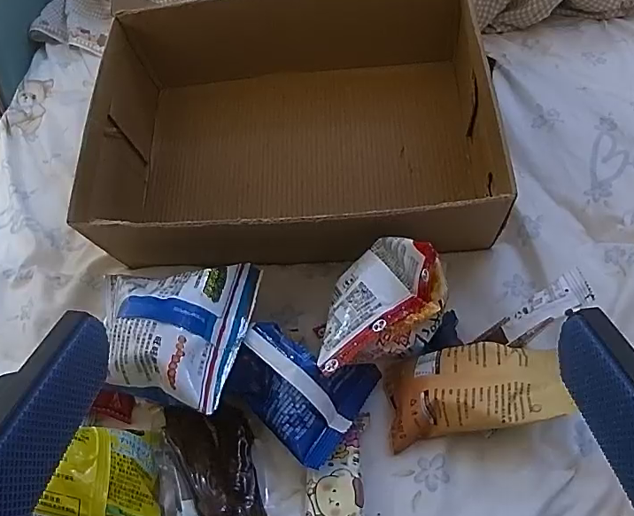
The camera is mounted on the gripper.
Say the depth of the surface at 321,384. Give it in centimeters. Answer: I'd estimate 28.6 cm.
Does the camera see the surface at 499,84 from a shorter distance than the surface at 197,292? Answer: No.
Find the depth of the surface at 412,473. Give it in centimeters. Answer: 27.6 cm or so.
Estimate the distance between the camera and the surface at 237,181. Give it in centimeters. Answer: The camera is 43.3 cm from the surface at 237,181.
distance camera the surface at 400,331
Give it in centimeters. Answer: The depth is 28.5 cm.
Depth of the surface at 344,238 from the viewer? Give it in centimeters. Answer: The depth is 34.1 cm.
